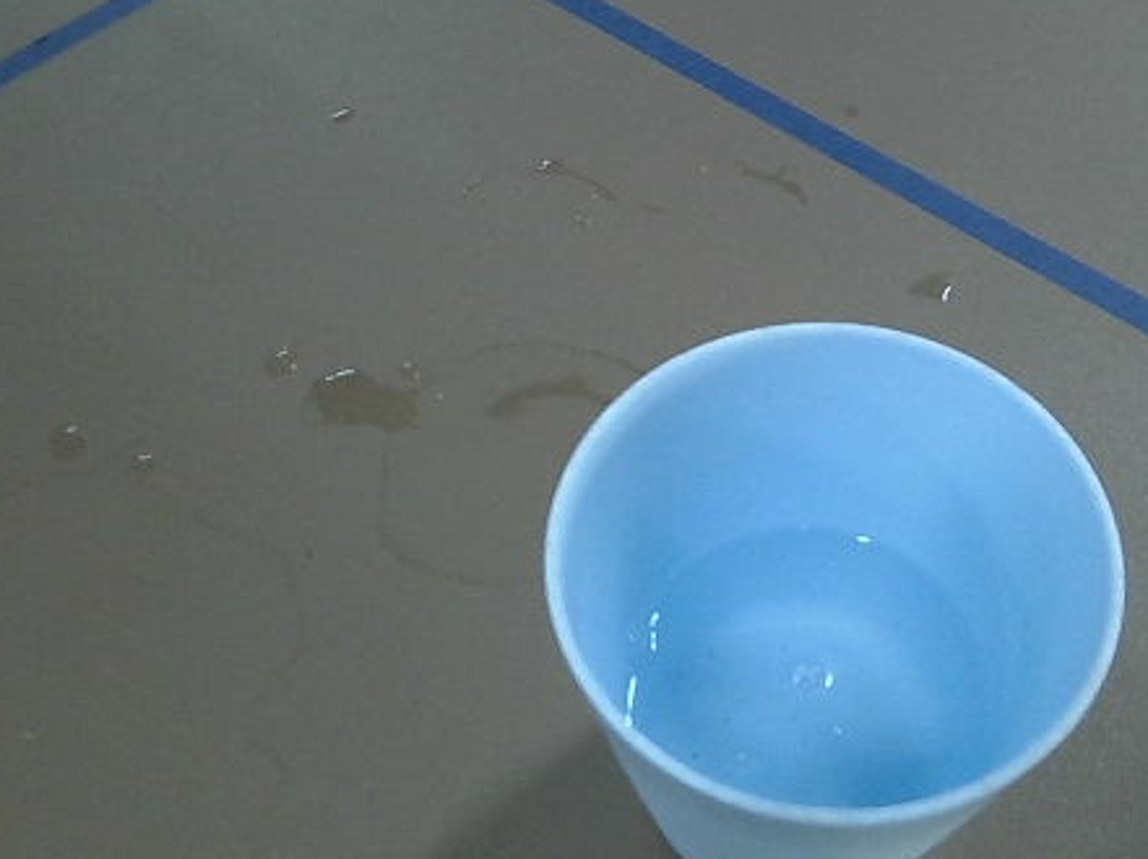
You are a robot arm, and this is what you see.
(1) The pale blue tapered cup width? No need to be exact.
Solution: 77 mm
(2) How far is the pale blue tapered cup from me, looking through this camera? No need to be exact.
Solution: 226 mm
